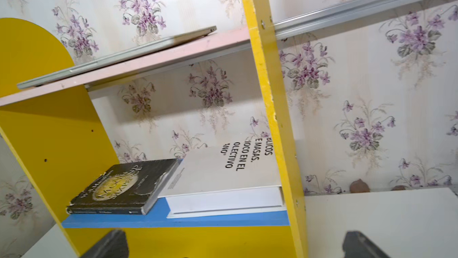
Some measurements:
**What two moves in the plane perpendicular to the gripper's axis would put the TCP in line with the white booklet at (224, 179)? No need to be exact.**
Left by 1 centimeter / down by 19 centimeters.

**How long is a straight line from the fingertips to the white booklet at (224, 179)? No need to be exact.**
31 centimeters.

